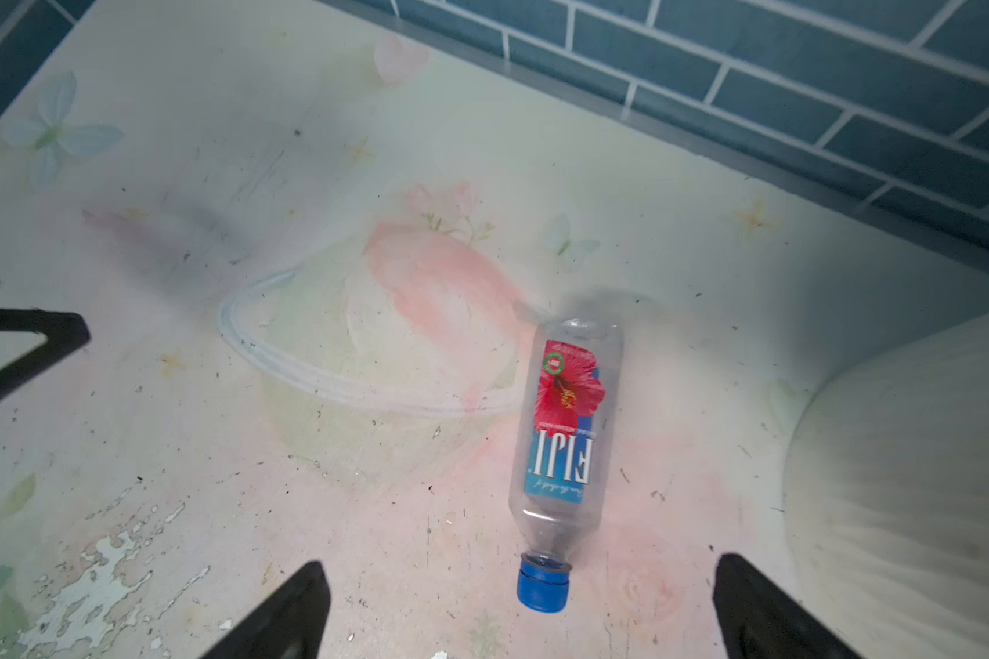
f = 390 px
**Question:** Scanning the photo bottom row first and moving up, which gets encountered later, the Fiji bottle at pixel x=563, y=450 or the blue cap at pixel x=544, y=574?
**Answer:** the Fiji bottle

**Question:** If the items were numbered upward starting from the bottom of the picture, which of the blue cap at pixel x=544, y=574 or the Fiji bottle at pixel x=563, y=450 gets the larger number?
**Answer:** the Fiji bottle

